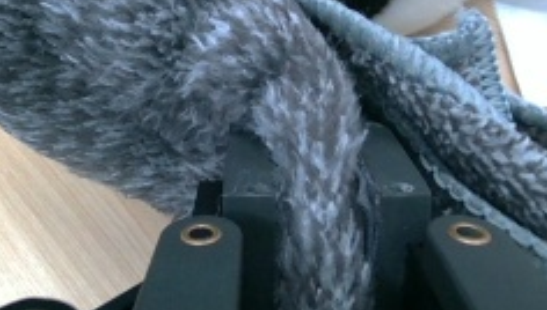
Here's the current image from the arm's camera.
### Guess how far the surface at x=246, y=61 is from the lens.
The surface at x=246, y=61 sits about 8.8 cm away.

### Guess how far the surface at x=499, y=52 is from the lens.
The surface at x=499, y=52 sits about 19.0 cm away.

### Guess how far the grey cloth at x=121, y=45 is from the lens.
The grey cloth at x=121, y=45 sits about 9.2 cm away.

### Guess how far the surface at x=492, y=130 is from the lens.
The surface at x=492, y=130 sits about 9.1 cm away.

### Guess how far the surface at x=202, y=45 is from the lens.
The surface at x=202, y=45 sits about 9.0 cm away.

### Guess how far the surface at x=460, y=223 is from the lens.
The surface at x=460, y=223 sits about 7.5 cm away.

